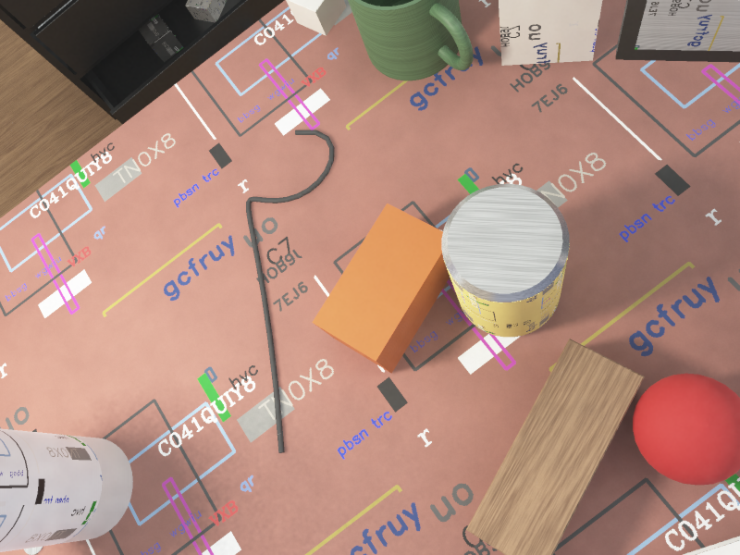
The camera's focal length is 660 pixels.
What's the camera depth reading for the can @ (507, 258)? A rough figure will do. Answer: 15 inches
Which of pixel (175, 112) and the block @ (555, 453) is at the greater distance from the camera? Answer: pixel (175, 112)
How far is pixel (732, 385) from me, looking through this camera? A rough figure will do. Answer: 17 inches
Is pixel (247, 202) more distant from the camera than 9 inches? Answer yes or no. Answer: yes
What's the distance from my viewpoint to pixel (101, 496)? A rough figure will do. Answer: 19 inches
